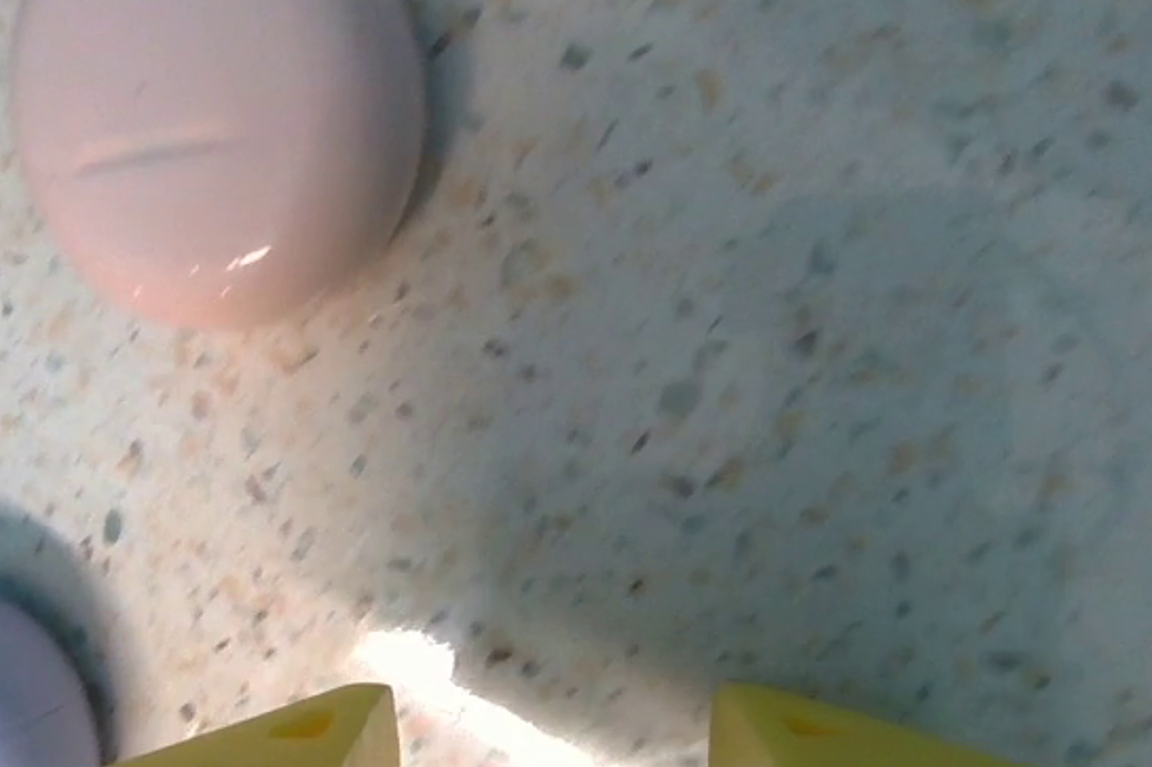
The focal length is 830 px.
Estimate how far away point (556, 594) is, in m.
0.100
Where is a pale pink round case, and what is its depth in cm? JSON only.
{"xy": [220, 79], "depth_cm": 8.3}
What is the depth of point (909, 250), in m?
0.082
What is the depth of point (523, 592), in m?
0.101
